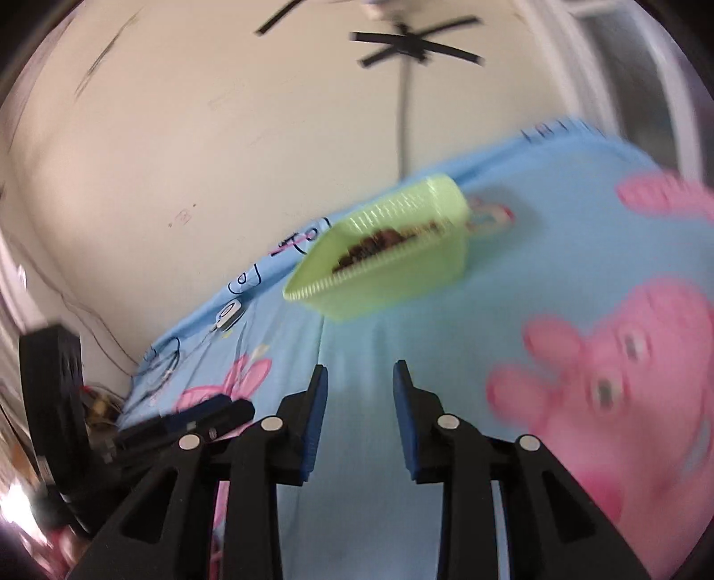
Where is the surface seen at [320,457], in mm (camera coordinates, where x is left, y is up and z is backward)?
(23, -92, -146)

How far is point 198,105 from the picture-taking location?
0.311 metres

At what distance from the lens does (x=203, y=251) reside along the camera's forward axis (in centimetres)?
46.7

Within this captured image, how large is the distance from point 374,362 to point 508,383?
3.68 inches

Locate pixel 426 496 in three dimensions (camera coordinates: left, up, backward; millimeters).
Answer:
(-31, -87, -99)

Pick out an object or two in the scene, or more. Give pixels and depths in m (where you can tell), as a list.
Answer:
- jewelry (379, 246)
- tray (401, 277): 0.194 m

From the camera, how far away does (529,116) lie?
316 millimetres

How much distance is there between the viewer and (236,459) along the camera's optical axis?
0.060 m

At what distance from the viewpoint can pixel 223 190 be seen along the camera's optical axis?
0.404 meters

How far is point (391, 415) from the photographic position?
0.478 feet

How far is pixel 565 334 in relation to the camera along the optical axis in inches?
4.58

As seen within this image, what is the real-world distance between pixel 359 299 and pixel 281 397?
0.103 metres

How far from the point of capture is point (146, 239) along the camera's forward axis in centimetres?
44.1

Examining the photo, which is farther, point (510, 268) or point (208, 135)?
point (208, 135)

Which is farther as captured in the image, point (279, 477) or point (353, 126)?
point (353, 126)

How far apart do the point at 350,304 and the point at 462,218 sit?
10.9cm

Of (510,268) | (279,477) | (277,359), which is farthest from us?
(277,359)

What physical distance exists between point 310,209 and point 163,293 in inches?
15.90
